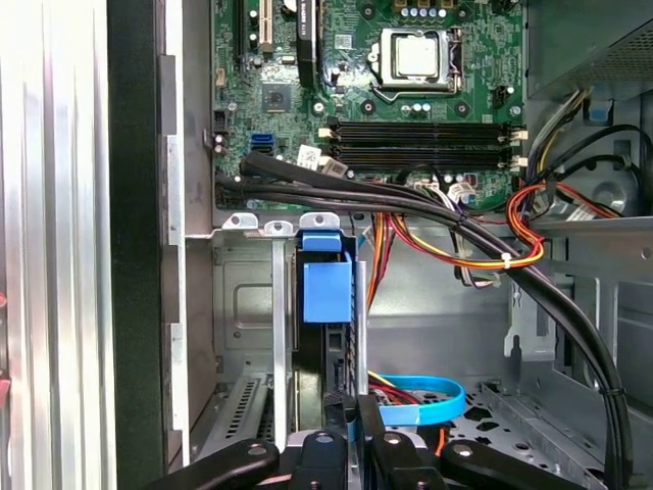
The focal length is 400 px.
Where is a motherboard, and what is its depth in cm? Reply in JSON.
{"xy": [352, 89], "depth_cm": 31.2}
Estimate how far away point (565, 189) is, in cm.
27.8
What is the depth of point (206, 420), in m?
0.258
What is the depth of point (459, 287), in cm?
33.8
